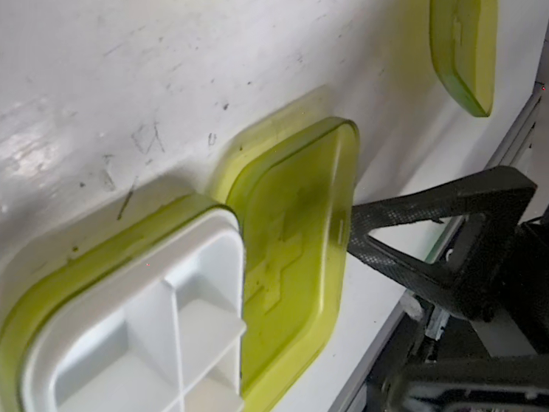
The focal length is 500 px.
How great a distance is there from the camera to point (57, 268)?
0.342 ft

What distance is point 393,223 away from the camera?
226 millimetres

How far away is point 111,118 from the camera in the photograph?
4.06 inches

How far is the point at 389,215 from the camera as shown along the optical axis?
0.737 ft

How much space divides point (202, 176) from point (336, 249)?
3.51 inches

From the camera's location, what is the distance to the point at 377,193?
26.8 cm

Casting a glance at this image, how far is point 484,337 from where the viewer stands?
24.9cm

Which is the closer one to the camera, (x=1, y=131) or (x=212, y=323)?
(x=1, y=131)

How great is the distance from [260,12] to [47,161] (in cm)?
7.3

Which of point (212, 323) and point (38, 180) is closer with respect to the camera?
point (38, 180)

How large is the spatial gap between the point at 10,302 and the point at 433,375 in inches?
4.61

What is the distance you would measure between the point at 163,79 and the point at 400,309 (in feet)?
0.976

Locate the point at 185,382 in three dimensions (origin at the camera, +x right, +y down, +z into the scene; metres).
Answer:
(-0.023, 0.040, 0.125)

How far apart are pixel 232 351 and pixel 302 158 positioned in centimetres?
6.3

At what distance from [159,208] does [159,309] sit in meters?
0.025

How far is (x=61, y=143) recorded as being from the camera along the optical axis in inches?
3.71

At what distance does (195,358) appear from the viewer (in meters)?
0.131

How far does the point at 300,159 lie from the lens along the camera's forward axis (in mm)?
173

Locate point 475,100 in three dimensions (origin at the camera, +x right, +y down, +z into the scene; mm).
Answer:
(88, -47, 255)

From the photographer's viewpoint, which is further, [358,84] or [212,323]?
[358,84]

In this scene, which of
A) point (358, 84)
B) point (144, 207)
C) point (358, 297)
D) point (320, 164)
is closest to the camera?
point (144, 207)

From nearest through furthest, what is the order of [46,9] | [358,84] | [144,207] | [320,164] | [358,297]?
[46,9]
[144,207]
[320,164]
[358,84]
[358,297]

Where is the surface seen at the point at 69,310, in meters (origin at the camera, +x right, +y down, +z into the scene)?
(-0.040, 0.020, 0.094)
